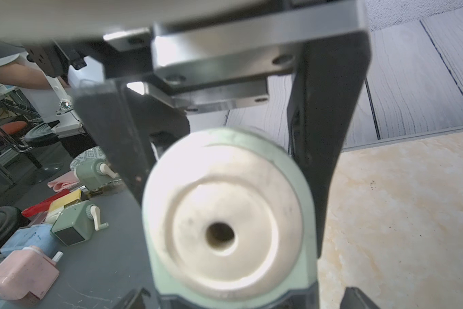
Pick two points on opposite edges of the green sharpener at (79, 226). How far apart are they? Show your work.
Real span ≈ 8.4 cm
Edges: (66, 207), (88, 239)
Apparent span = √((88 - 66)² + (239 - 207)²) = 39 px
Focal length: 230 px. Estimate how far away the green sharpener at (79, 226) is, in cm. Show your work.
Depth = focal length · real span / apparent span = 230 · 8.4 / 39 = 49.5 cm
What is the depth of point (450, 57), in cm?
49.4
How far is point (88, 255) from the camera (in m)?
0.473
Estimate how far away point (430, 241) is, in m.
0.345
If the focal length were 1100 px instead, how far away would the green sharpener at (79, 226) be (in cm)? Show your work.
Depth = focal length · real span / apparent span = 1100 · 8.4 / 39 = 236.9 cm
